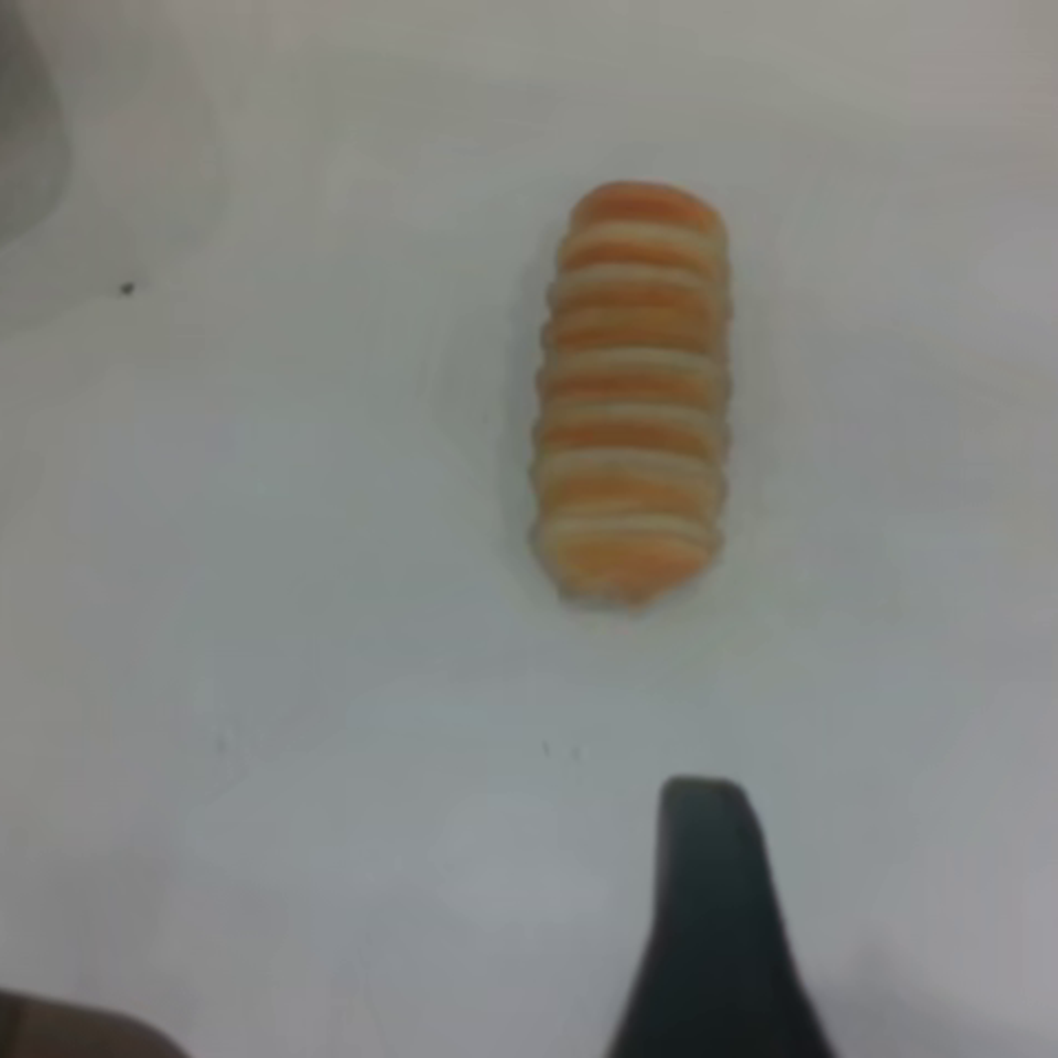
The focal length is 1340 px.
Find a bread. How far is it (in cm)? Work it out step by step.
Pixel: (631, 384)
Endpoints: (623, 600), (643, 184)
Size in pixels = √((643 - 623)² + (600 - 184)²) = 416 px
Real size ≈ 14.1 cm
Distance = focal length × real size / size in pixels = 1340 × 14.1 / 416 = 45.4 cm
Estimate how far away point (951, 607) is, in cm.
43.8
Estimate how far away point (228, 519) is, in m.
0.46
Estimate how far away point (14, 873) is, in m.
0.43
